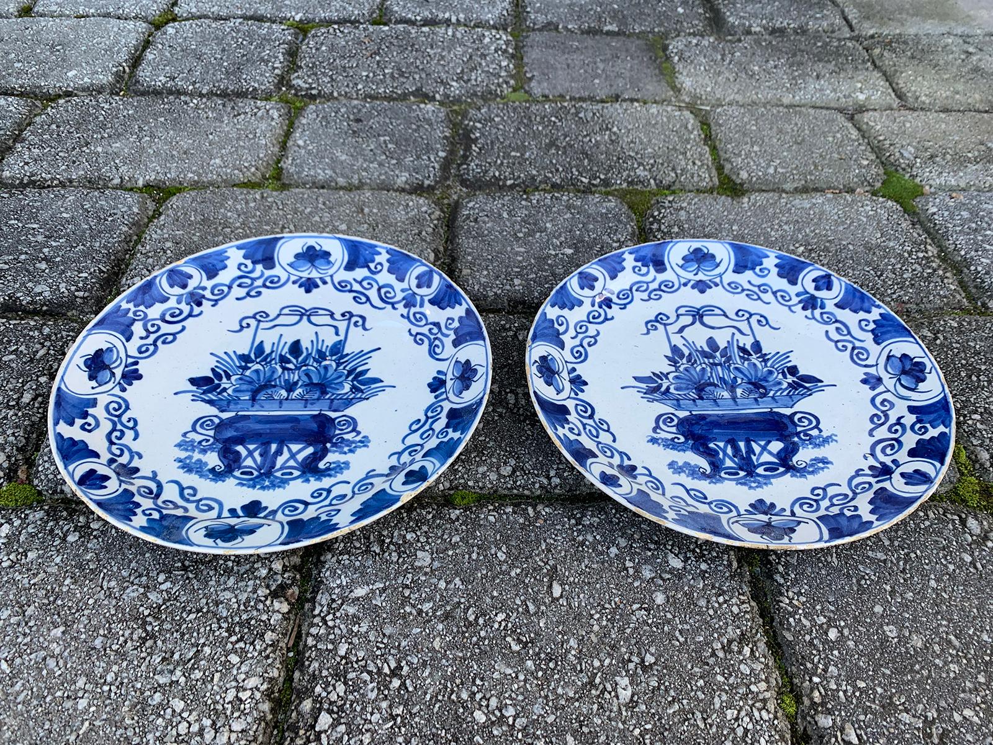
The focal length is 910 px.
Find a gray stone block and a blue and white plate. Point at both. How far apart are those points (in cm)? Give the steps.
Gray stone block: at (282, 216), depth ≈ 59.1 cm
Blue and white plate: at (269, 392), depth ≈ 46.2 cm
Offset across the image ≈ 11.5 cm
Depth offset = 59.1 - 46.2 = 12.9 cm
Straight-line distance = sqrt(offset across the image^2 + depth offset^2) = sqrt(11.5^2 + 12.9^2) = 17.3 cm
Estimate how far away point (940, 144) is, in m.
0.671
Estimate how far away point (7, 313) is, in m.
0.524
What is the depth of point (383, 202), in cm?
60.4
